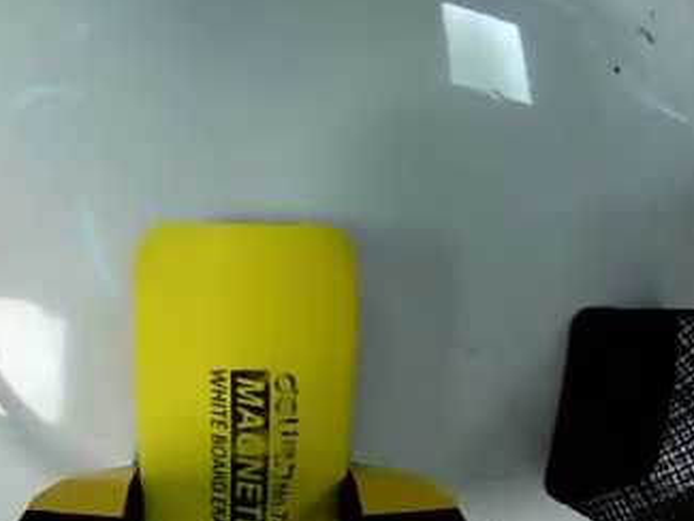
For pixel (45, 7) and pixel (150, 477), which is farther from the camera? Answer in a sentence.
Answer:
Between pixel (45, 7) and pixel (150, 477), the object deeper in the scene is pixel (45, 7).
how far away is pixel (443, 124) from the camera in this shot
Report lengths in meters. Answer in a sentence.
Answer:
Pixel (443, 124) sits 0.139 metres from the camera.
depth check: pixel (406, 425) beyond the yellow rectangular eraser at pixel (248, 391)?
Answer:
yes
